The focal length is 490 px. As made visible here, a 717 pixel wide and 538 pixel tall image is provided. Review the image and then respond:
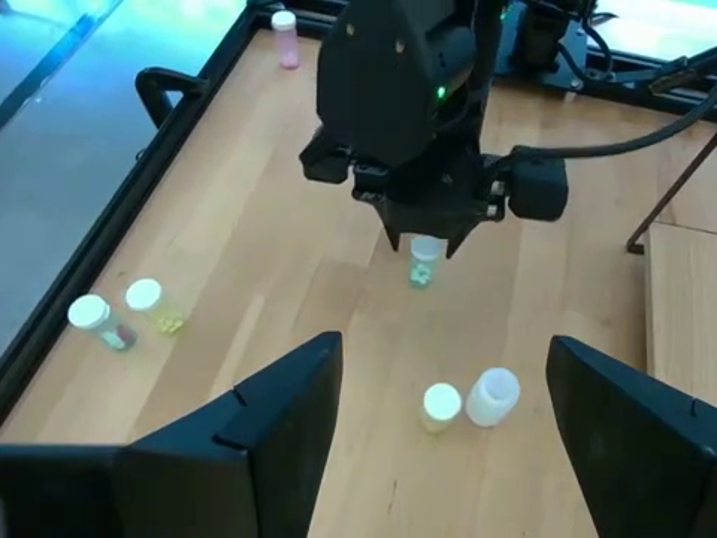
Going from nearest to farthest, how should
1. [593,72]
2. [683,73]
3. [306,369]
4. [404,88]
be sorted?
[306,369], [404,88], [683,73], [593,72]

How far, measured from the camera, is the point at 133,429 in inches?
16.01

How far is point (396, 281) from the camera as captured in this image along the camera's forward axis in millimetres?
465

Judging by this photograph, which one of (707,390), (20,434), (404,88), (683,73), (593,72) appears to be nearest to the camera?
(404,88)

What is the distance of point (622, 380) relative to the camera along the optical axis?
0.076m

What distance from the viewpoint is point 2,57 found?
2.005 m

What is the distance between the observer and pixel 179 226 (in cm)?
50.4

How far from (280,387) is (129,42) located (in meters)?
2.368

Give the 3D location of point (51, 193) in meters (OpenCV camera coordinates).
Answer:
(-0.998, -0.246, 1.669)

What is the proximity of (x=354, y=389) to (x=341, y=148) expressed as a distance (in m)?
0.201

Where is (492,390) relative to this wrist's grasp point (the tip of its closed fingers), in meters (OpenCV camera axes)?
(0.079, 0.070, 0.240)

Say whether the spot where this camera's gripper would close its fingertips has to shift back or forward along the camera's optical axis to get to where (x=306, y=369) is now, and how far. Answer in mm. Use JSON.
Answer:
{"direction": "back", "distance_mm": 24}

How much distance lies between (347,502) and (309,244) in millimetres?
239

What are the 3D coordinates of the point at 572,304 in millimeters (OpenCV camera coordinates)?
(206, 34, 445)

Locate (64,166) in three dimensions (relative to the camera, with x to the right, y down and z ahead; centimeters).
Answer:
(-98.9, -34.6, 172.7)

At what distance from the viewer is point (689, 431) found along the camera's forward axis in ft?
0.194

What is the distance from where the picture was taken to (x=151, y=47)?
2032mm

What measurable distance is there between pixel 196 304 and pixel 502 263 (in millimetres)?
295

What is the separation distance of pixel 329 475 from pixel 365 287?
16.9 centimetres

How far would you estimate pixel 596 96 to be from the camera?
1.907ft

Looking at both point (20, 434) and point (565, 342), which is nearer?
point (565, 342)

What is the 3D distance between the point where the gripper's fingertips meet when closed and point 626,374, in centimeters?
3.9

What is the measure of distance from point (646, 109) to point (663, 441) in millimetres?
641

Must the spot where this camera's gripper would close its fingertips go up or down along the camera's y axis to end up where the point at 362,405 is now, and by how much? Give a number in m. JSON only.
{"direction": "down", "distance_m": 0.095}

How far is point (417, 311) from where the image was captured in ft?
1.469

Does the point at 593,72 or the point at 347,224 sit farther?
the point at 593,72

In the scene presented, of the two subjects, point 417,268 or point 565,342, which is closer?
point 565,342
